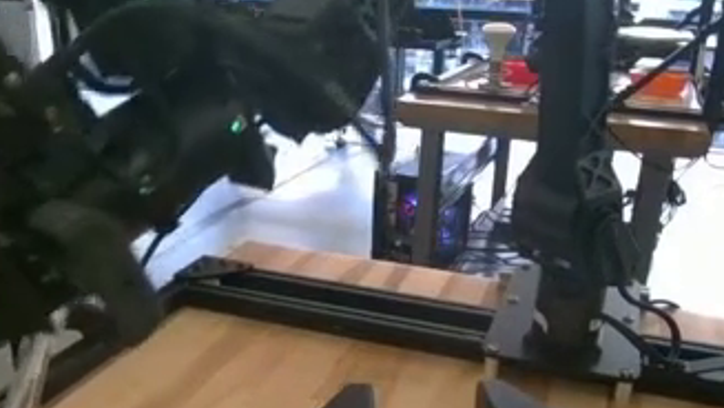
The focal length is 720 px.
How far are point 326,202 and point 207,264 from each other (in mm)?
2892

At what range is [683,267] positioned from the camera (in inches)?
111.45

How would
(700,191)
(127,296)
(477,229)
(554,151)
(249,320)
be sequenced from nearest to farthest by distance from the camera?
(127,296), (554,151), (249,320), (477,229), (700,191)

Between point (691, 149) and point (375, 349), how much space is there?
1311mm

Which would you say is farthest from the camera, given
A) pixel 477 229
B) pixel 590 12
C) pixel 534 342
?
pixel 477 229

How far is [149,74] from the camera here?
1.074 feet

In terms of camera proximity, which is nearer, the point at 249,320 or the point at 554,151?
the point at 554,151

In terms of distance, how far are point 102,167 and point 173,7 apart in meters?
0.077

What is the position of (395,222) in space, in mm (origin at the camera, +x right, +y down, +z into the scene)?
(111, 67, 2389)

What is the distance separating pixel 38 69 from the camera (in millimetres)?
289

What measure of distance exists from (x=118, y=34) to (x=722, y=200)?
154.62 inches

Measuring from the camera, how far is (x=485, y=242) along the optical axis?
2.662 m

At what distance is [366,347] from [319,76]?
1.057 ft

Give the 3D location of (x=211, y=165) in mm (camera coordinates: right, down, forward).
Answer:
(-72, -18, 350)

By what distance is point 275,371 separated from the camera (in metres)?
0.579

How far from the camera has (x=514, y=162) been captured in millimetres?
3060

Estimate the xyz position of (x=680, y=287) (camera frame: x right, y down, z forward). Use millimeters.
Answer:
(1188, 311, 2638)

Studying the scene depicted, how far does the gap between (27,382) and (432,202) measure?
5.305ft

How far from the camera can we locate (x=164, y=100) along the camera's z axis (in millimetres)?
332

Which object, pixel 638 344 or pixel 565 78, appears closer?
pixel 565 78

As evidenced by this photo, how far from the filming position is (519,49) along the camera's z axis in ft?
6.675

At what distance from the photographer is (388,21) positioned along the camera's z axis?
392 millimetres

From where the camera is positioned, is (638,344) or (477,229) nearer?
(638,344)
